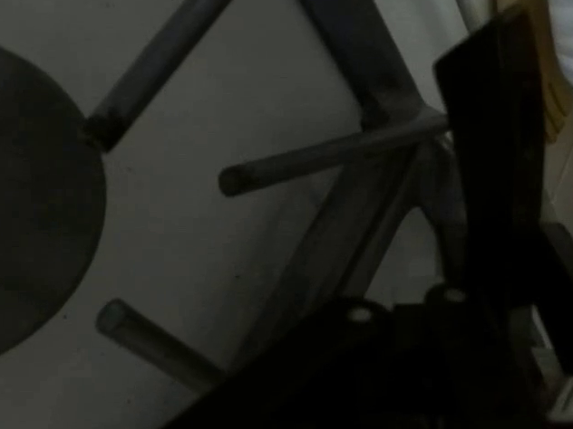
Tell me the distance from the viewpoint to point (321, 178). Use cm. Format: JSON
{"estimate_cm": 23.8}
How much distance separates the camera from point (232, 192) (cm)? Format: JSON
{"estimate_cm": 19.2}
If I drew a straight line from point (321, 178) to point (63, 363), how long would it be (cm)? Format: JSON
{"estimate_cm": 10.4}
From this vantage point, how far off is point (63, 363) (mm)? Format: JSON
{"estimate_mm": 176}
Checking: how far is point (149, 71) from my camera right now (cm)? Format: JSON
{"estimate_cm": 15.6}
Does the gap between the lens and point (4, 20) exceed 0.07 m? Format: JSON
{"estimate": true}
